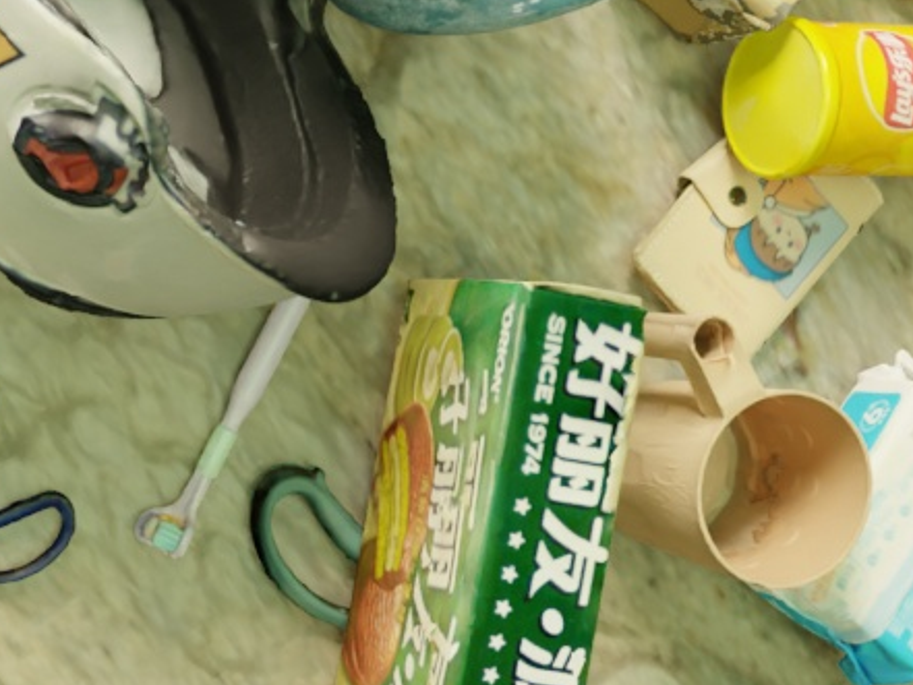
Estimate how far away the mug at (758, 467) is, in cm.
83.1
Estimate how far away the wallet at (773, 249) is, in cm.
88.0
